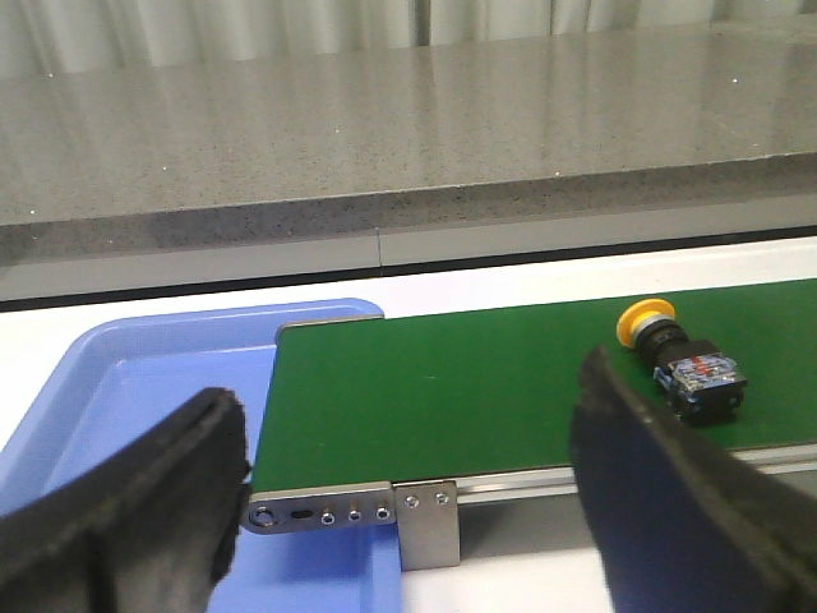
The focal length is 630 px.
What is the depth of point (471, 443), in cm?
34.9
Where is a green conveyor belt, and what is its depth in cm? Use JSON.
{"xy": [455, 395], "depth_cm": 38.3}
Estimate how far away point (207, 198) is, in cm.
59.6
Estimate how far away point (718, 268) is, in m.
0.61
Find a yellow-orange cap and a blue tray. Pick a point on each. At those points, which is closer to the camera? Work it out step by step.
Yellow-orange cap: pixel (651, 307), depth ≈ 40.6 cm
Blue tray: pixel (129, 370), depth ≈ 52.9 cm
Compare the depths: 40.6 < 52.9
Answer: yellow-orange cap
